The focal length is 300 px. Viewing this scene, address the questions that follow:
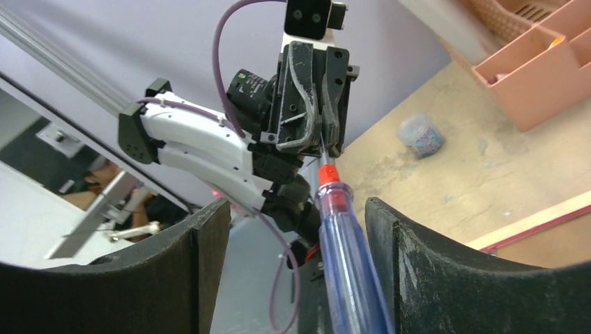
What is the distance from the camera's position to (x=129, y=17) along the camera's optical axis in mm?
677

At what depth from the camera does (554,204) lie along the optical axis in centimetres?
31.5

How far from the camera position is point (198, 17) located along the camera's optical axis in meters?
0.67

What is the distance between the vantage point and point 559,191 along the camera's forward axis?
318 millimetres

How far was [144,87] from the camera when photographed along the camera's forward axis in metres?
0.77

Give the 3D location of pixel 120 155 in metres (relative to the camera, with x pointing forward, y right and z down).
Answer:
(1.054, -0.635, -0.058)

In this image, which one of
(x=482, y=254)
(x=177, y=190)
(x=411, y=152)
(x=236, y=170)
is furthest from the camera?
(x=177, y=190)

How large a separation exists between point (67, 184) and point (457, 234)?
4.199 feet

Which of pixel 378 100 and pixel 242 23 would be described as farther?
pixel 378 100

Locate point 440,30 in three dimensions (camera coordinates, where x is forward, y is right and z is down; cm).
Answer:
(40.6, 18.8, -19.1)

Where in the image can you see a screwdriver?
(341,236)

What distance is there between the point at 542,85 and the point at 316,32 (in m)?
0.28

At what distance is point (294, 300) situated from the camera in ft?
1.71

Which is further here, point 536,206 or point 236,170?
point 236,170

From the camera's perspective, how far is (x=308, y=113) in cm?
23.7

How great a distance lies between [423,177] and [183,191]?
0.91m

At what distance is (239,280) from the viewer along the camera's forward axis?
72.5cm

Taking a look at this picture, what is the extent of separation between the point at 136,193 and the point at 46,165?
12.04 inches
